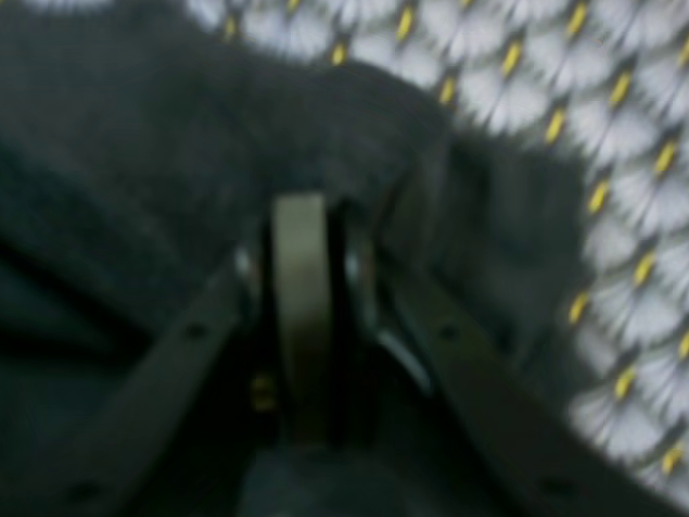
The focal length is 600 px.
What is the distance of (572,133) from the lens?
0.206 metres

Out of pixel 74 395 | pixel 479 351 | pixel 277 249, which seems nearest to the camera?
pixel 479 351

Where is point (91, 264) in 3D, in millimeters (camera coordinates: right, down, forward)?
(-71, 2, 166)

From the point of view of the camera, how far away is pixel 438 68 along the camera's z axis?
20.4cm

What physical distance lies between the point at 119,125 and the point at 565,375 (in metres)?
0.162

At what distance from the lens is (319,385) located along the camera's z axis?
100mm

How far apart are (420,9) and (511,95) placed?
4.2cm

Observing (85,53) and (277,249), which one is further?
(85,53)

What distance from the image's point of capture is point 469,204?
18.6cm

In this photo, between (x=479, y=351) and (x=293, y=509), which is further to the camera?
(x=293, y=509)

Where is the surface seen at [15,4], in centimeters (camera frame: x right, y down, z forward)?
(-10.4, -8.0, 18.9)

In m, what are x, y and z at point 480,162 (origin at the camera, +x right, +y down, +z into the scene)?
(0.043, -0.030, 0.192)

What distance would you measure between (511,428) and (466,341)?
18 millimetres

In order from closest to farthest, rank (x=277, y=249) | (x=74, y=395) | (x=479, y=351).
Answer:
1. (x=479, y=351)
2. (x=277, y=249)
3. (x=74, y=395)

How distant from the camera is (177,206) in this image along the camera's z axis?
173mm

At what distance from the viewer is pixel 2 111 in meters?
0.169

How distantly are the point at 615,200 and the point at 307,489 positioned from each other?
0.140 meters

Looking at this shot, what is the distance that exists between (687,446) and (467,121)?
5.17 inches

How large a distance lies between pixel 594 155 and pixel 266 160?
0.112 metres

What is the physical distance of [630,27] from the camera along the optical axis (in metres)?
0.212

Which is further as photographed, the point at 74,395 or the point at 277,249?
the point at 74,395

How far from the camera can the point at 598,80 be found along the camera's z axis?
8.23 inches

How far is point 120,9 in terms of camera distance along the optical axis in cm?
19.1
